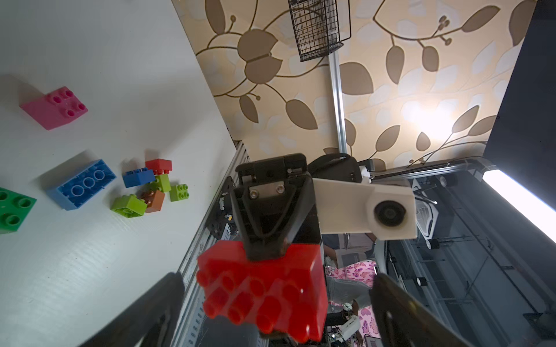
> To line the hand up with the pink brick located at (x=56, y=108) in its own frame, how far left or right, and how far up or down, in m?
To center the pink brick located at (x=56, y=108) on the tool axis, the gripper moves 0.254 m left and 0.049 m up.
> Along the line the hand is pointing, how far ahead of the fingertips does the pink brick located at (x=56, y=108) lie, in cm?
Moving straight along its axis, the tool tip reaches the level of the pink brick located at (x=56, y=108) after 16.7 cm.
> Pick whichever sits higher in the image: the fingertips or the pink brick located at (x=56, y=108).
In the image, the pink brick located at (x=56, y=108) appears higher than the fingertips.
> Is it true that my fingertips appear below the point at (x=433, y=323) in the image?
No.
